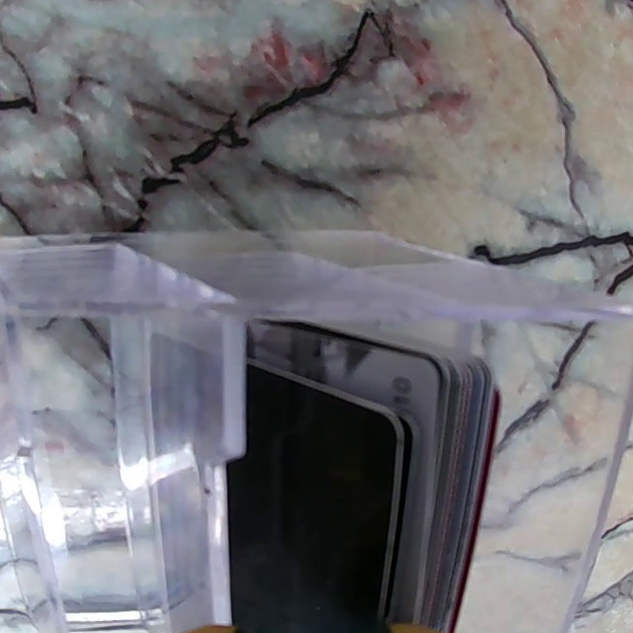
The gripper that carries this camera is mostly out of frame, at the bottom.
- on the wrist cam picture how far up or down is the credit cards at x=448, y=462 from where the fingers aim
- 2.4 cm up
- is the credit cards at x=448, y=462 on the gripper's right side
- Yes
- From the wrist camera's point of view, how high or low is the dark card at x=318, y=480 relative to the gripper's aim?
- 1.7 cm up
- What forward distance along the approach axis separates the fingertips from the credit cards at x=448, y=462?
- 0.7 cm
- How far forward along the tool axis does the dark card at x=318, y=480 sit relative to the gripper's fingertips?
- 1.1 cm
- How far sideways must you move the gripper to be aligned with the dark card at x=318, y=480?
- 0.2 cm to the left
